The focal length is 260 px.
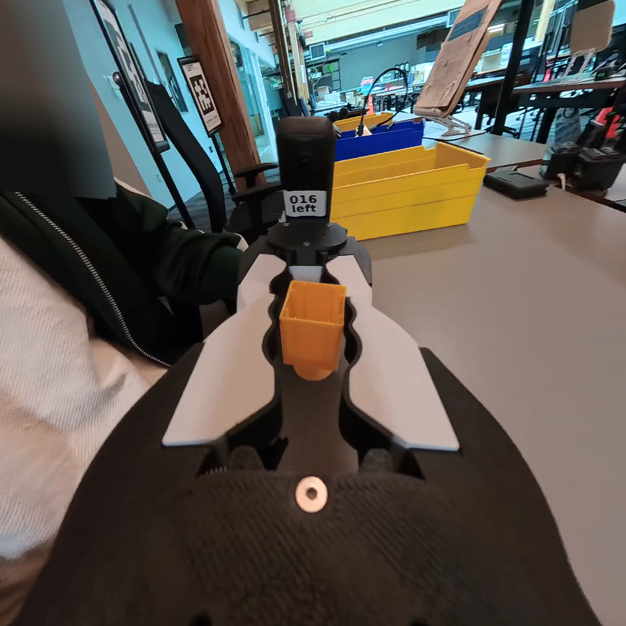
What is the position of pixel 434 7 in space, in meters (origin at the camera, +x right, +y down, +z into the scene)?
(2.143, -5.378, 4.621)

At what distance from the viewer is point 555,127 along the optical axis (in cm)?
258.0

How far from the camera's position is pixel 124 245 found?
335mm

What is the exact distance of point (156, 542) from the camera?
0.144 ft

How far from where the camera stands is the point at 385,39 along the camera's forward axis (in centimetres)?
499.1

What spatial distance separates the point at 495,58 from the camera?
427.5cm

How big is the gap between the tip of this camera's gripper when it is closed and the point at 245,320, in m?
0.048

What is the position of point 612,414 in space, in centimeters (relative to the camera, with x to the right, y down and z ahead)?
(22.2, 7.5, 19.5)

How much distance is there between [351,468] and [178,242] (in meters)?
0.339

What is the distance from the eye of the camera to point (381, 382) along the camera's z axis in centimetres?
8.0

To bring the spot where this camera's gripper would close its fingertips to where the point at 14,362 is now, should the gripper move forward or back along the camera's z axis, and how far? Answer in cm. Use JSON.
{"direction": "forward", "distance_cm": 5.4}

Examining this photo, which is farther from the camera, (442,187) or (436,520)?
(442,187)

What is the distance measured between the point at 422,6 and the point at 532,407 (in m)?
7.263

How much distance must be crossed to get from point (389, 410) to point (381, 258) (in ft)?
1.262

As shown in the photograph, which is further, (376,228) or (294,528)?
(376,228)

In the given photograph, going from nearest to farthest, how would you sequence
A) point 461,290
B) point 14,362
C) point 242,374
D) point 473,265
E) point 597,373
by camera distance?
point 242,374, point 14,362, point 597,373, point 461,290, point 473,265

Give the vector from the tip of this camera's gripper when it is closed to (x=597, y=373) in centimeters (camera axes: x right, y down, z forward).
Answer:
(23.9, 5.8, 7.5)

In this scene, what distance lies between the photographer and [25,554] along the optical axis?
0.573ft

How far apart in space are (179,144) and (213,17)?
92.6 centimetres

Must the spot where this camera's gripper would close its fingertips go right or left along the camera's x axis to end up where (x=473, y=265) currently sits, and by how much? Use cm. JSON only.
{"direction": "right", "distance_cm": 22.6}

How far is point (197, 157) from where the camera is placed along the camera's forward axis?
105.3 centimetres

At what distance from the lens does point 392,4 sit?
4.651 m

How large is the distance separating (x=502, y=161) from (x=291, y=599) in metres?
0.947

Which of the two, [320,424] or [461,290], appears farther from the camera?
[461,290]

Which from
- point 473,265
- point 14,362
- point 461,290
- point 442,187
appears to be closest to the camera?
point 14,362

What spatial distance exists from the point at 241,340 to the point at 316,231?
0.559ft

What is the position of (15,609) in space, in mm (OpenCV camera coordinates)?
(-199, 197, 175)
